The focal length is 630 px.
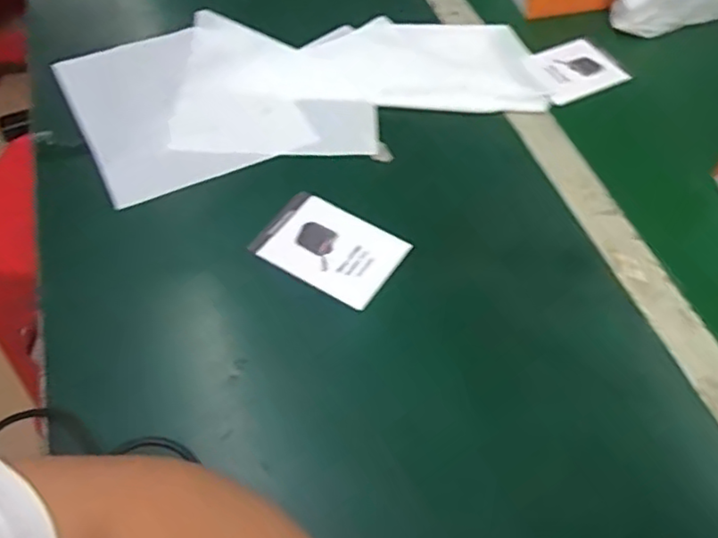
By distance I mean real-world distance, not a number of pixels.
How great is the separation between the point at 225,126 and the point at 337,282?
0.184 meters

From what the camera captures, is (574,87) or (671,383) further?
(574,87)

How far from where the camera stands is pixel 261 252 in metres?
0.467

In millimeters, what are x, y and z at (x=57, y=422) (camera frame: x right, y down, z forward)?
(-183, 93, 390)

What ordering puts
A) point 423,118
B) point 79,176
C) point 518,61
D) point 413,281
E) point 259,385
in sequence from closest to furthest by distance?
point 259,385 → point 413,281 → point 79,176 → point 423,118 → point 518,61

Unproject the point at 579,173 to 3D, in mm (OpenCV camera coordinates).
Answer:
(186, -81, 531)

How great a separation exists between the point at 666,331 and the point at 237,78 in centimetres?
41.3

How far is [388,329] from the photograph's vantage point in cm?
43.8

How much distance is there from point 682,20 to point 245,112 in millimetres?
472

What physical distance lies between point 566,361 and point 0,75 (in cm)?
182.7

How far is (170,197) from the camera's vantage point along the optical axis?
498mm

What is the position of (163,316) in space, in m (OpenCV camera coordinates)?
(-0.131, 0.032, 0.430)

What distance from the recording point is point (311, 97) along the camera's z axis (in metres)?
0.571

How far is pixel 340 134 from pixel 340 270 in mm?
141

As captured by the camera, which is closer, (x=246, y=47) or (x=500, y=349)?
(x=500, y=349)

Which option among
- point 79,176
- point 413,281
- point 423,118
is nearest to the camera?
point 413,281

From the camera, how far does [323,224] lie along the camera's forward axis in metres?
0.490

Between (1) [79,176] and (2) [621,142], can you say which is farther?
(2) [621,142]

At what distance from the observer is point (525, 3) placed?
0.678m

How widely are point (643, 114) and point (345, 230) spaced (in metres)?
0.361

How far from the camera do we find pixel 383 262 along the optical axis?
1.540 feet

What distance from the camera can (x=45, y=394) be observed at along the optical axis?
1.294 ft

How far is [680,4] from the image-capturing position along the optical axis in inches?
24.70
